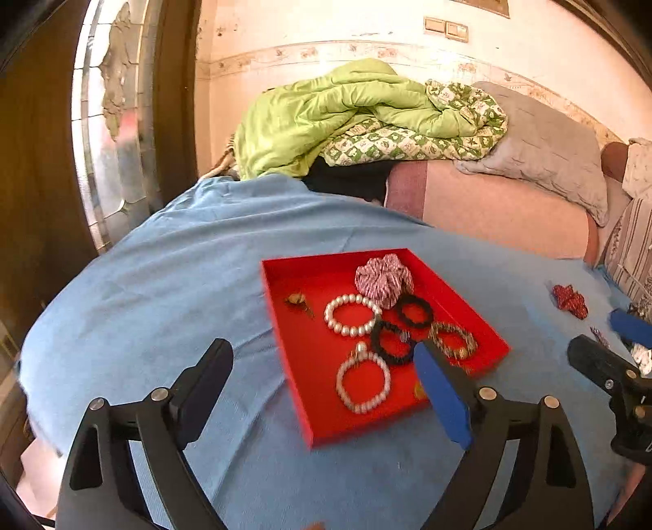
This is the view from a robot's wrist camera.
the blue cloth @ (x=163, y=285) camera depth: 306 mm
the leopard scrunchie @ (x=452, y=341) depth: 270 mm
real distance pixel (x=452, y=455) to the gold earring @ (x=298, y=300): 243 mm
closer one (pixel (x=276, y=284), pixel (x=452, y=455)): pixel (x=452, y=455)
pixel (x=137, y=351) or pixel (x=459, y=278) farther away: pixel (x=459, y=278)
